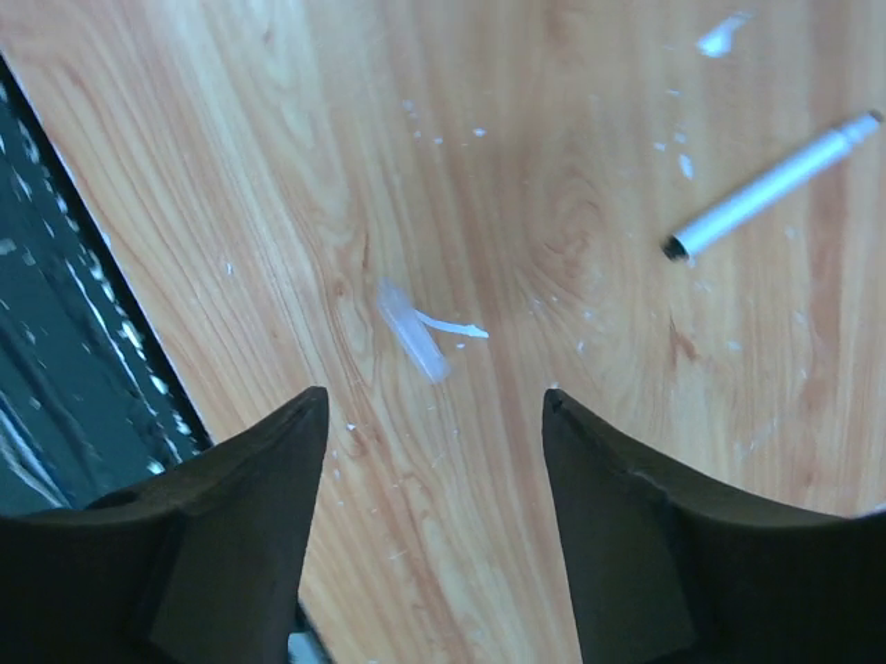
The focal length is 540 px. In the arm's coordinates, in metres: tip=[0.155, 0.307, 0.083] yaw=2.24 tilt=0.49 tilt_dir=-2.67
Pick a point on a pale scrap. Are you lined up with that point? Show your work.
Pale scrap: pixel (413, 329)
Where the gripper would land: (404, 313)
Error right in the picture ≈ 0.003 m
Error up in the picture ≈ -0.007 m
Picture right, in the arm's axes = (cos(yaw), sin(yaw)) = (cos(2.24), sin(2.24)) = (-0.620, 0.784)
Picture up, in the arm's axes = (-sin(yaw), cos(yaw)) = (-0.784, -0.620)
Move = error right · picture right + error up · picture up = 0.003 · (-0.620, 0.784) + (-0.007) · (-0.784, -0.620) = (0.004, 0.007) m
Goal = tip + move = (0.155, 0.307) + (0.004, 0.007) = (0.159, 0.314) m
Distance to move = √(0.004² + 0.007²) = 0.008 m
Lined up (within 0.02 m)? 0.008 < 0.02, so yes
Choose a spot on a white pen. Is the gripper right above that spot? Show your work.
White pen: pixel (769, 187)
Where the gripper would land: (404, 313)
Error right in the picture ≈ 0.135 m
Error up in the picture ≈ 0.049 m
Picture right, in the arm's axes = (cos(yaw), sin(yaw)) = (cos(2.24), sin(2.24)) = (-0.620, 0.784)
Picture up, in the arm's axes = (-sin(yaw), cos(yaw)) = (-0.784, -0.620)
Move = error right · picture right + error up · picture up = 0.135 · (-0.620, 0.784) + 0.049 · (-0.784, -0.620) = (-0.122, 0.075) m
Goal = tip + move = (0.155, 0.307) + (-0.122, 0.075) = (0.033, 0.382) m
Distance to move = √((-0.122)² + 0.075²) = 0.143 m
Lined up (within 0.02 m)? 0.143 ≥ 0.02, so no
